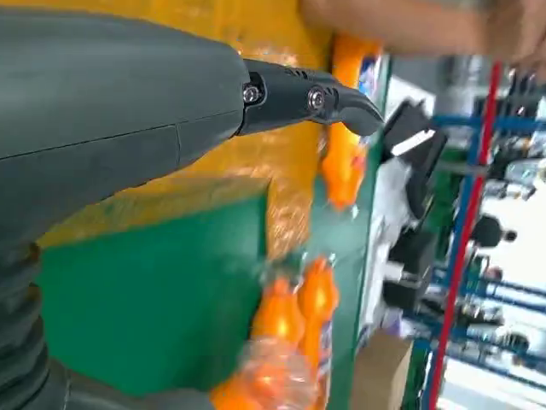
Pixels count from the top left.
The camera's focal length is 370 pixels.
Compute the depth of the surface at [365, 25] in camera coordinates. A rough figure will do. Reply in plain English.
It's roughly 0.45 metres from the lens.

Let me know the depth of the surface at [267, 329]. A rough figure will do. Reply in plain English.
It's 0.46 metres away.

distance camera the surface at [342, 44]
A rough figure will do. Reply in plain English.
Close to 0.50 metres.

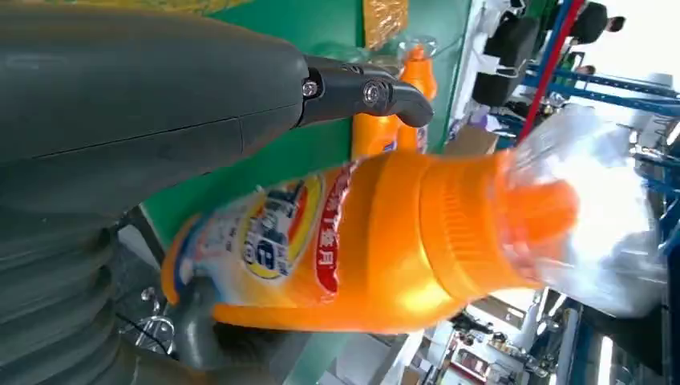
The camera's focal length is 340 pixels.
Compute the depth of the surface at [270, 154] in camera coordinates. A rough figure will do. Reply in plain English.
It's roughly 0.38 metres from the lens.

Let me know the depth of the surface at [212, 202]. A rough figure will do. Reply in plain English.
It's 0.33 metres away.

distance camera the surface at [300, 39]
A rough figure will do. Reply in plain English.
Close to 0.35 metres.

